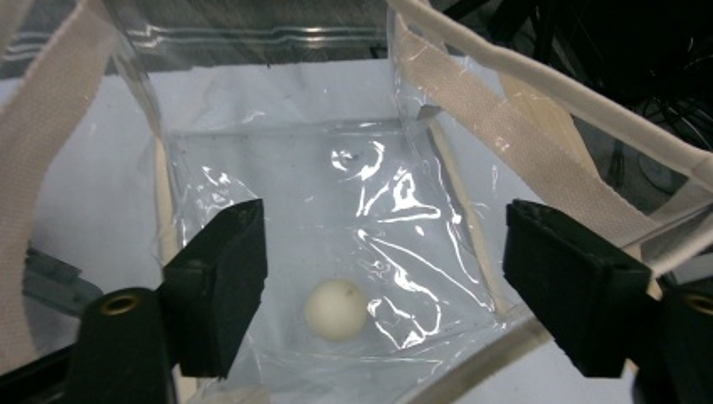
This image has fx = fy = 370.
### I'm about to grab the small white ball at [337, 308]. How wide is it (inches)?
The small white ball at [337, 308]: about 1.8 inches.

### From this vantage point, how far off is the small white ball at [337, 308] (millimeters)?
Looks like 271 millimeters.

